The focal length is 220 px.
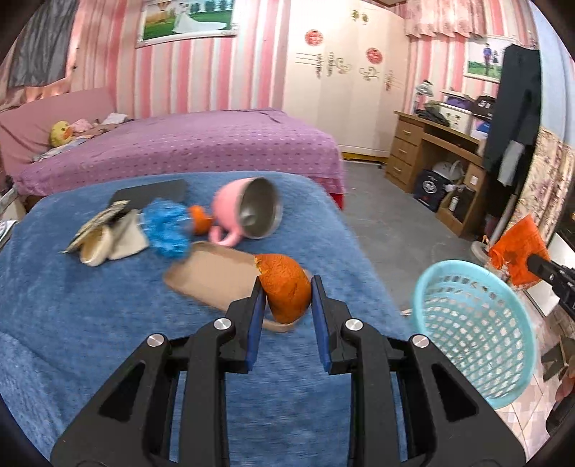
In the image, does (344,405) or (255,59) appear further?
(255,59)

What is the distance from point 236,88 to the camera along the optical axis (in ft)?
7.682

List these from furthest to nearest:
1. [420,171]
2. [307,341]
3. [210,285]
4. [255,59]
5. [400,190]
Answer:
[255,59] → [400,190] → [420,171] → [210,285] → [307,341]

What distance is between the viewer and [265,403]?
127 mm

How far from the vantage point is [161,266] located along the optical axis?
0.762 ft

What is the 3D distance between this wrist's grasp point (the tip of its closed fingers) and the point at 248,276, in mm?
110

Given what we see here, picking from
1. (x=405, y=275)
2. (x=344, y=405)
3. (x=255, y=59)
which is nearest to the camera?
(x=344, y=405)

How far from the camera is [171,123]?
4.583 ft

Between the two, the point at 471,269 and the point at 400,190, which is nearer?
the point at 471,269

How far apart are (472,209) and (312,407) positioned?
1738 millimetres

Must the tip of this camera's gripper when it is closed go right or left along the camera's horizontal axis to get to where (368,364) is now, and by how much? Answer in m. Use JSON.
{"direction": "right", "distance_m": 0.025}

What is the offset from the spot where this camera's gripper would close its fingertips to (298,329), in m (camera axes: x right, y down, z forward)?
(0.010, 0.055, 0.055)

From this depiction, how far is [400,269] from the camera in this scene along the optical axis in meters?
1.012

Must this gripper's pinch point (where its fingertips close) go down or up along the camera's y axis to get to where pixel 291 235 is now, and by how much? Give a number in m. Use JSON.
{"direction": "up", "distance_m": 0.026}

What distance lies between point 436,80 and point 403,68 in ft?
1.688

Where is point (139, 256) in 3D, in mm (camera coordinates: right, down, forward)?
(-190, 36, 240)

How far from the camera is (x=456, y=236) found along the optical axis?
134.3 centimetres

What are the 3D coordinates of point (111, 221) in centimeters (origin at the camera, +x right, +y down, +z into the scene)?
(-26.2, -1.1, 25.5)

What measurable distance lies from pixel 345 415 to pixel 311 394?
33 millimetres

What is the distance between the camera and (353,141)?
2.462m

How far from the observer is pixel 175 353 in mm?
61

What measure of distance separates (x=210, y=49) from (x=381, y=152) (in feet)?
8.410

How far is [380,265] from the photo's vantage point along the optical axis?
1.034m

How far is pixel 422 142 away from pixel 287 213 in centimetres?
192.8

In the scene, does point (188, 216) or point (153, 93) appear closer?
point (188, 216)

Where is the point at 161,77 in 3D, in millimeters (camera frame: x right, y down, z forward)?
(-1579, -1910, 1972)

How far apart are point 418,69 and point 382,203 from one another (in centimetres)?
200.9
